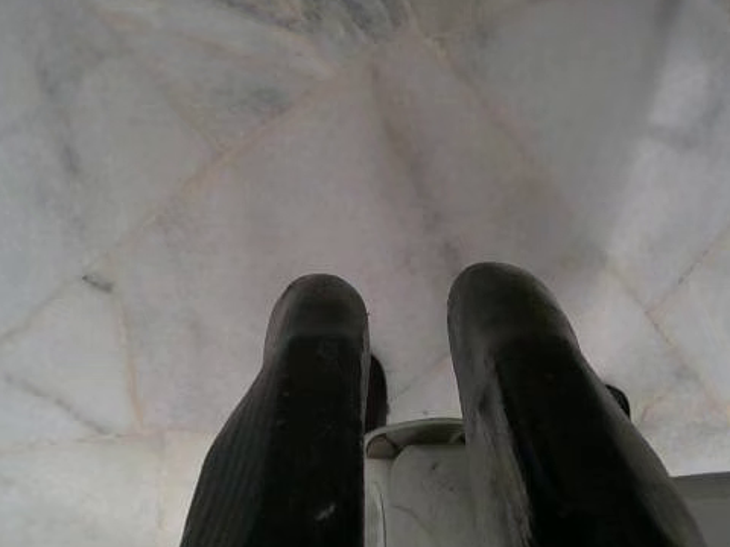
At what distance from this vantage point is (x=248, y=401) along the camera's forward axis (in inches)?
2.95

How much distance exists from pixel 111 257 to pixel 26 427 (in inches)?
7.42

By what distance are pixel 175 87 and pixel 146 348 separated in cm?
26.6

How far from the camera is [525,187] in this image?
0.651m

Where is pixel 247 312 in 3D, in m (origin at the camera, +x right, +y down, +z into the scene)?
(-0.120, 0.039, 0.628)

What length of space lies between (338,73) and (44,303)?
376 mm

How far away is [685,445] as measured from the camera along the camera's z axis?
661 millimetres

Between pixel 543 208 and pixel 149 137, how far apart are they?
41.3 cm

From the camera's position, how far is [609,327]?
656mm

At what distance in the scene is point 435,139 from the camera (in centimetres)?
64.4

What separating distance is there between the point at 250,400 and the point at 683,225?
0.695 metres

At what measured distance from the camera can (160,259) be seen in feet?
2.043

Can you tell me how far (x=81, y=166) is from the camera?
24.37 inches

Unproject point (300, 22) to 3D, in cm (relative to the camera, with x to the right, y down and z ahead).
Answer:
(-6.6, -25.9, 63.3)

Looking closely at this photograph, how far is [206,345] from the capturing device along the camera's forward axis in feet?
2.051

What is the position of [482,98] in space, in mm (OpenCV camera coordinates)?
(124, -185, 648)

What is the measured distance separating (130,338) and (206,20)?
33.1cm

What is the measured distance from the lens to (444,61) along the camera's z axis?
645 millimetres
